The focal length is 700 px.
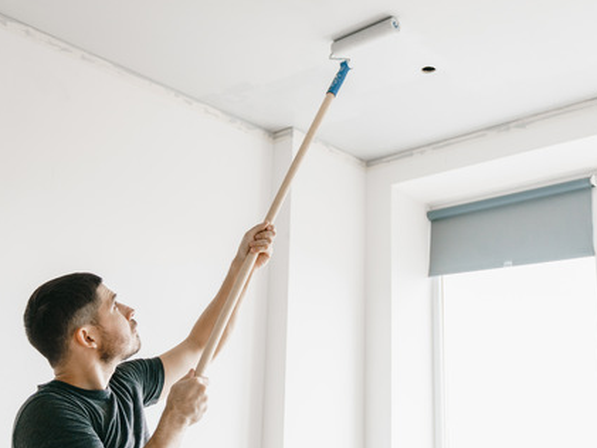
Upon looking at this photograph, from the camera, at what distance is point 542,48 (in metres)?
2.15

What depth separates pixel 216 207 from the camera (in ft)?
8.48

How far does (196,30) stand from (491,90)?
3.38 ft

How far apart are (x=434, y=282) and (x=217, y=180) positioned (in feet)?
3.81

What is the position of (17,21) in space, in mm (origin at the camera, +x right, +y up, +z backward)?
(-827, 596, -2116)

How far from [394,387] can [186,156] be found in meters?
1.23

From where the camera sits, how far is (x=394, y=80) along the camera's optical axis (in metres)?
2.37

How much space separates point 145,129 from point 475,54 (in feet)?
3.66

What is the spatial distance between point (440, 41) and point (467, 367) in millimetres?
1494

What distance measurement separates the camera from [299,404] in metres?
2.59

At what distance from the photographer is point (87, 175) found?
7.27 ft

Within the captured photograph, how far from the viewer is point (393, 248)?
297cm

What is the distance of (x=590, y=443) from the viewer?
2.57m

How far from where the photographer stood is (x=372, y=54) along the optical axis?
2167 millimetres

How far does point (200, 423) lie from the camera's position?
2369 millimetres

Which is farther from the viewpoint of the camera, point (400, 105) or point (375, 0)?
point (400, 105)

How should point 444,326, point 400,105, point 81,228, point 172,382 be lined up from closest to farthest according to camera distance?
1. point 172,382
2. point 81,228
3. point 400,105
4. point 444,326

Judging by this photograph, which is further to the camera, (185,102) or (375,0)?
(185,102)

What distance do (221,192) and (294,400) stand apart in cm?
81

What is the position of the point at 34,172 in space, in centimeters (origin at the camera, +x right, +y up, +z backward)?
(-77, 15, -209)

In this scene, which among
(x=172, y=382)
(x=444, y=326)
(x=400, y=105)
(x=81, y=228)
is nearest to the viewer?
(x=172, y=382)

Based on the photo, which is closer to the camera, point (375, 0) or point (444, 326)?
point (375, 0)

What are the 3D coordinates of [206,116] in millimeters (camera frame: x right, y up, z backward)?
(-339, 395, -2615)
